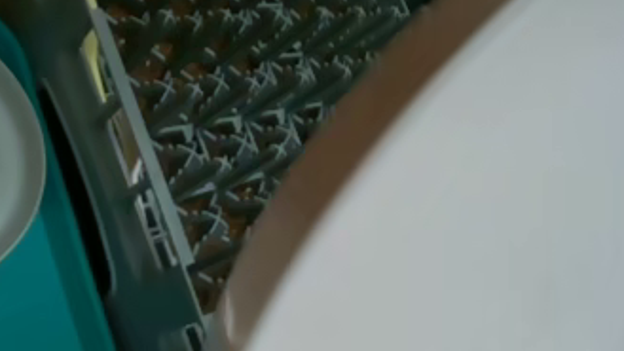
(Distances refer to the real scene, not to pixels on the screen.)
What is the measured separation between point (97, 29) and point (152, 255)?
0.136 meters

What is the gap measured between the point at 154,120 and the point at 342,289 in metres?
0.372

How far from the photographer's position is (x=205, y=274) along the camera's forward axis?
1.456 feet

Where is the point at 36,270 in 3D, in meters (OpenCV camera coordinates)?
(-0.175, 0.060, 0.372)

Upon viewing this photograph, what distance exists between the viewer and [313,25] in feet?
1.996

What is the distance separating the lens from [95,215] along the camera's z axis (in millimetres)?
383

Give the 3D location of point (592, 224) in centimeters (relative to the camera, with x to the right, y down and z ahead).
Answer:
(6.7, 1.2, 15.8)

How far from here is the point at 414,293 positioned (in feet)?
0.431

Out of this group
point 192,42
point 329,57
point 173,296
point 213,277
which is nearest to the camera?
point 173,296

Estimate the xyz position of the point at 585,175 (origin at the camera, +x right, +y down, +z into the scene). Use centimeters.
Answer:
(5.9, 0.0, 14.5)

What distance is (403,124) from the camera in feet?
0.254

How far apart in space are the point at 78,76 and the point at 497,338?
0.303m

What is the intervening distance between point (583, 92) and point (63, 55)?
332 mm

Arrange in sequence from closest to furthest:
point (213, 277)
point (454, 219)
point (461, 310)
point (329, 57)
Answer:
point (454, 219) < point (461, 310) < point (213, 277) < point (329, 57)

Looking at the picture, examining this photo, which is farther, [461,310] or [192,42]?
[192,42]

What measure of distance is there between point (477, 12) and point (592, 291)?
123 millimetres

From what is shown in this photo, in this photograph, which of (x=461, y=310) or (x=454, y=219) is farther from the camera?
(x=461, y=310)

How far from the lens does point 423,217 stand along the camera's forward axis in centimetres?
12.0

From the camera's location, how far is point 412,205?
0.116 metres

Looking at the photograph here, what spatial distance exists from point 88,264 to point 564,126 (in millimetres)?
329

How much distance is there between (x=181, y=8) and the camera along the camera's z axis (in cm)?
52.9

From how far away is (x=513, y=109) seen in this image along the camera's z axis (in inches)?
4.68

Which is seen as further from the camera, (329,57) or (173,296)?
(329,57)
